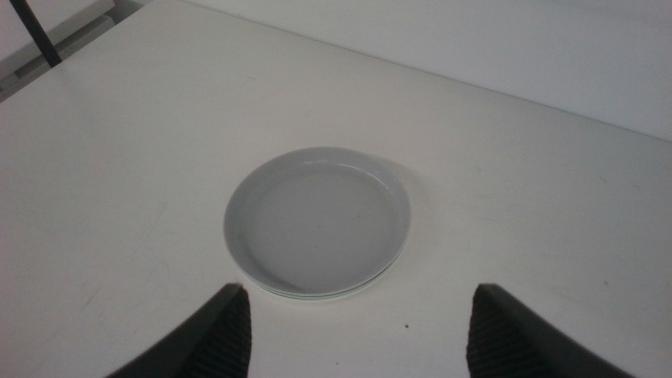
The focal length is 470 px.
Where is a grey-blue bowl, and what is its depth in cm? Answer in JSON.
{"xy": [318, 218], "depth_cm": 50.4}
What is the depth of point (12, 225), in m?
0.533
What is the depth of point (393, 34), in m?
0.652
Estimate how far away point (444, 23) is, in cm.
60.2
